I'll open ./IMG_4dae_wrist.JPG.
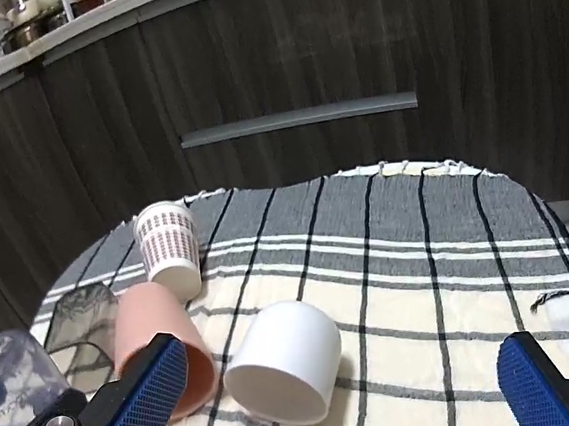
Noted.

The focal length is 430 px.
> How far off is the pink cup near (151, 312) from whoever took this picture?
28.9 centimetres.
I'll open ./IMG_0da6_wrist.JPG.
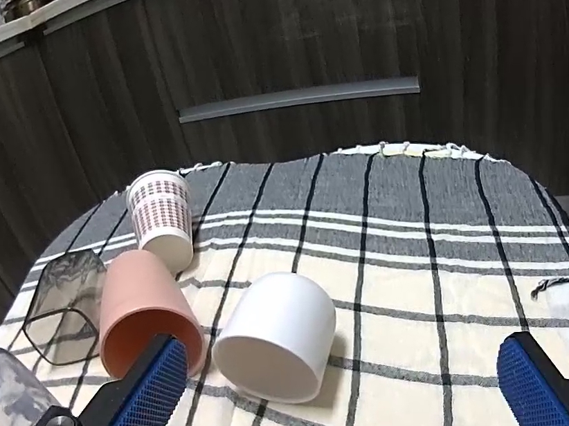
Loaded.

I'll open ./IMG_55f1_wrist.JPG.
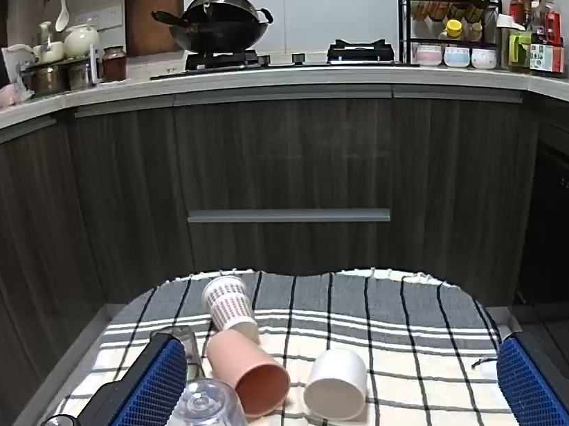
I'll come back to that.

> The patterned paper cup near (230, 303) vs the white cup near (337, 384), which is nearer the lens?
The white cup.
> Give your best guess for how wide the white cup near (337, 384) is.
6.6 centimetres.
